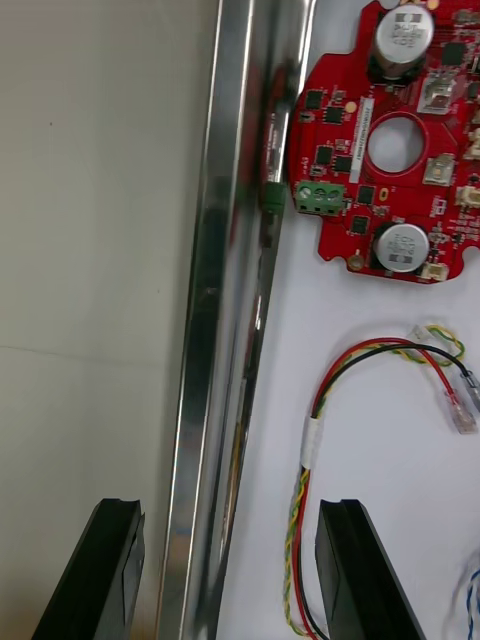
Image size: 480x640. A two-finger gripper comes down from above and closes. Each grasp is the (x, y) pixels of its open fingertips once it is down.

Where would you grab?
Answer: [[374, 294], [417, 194]]

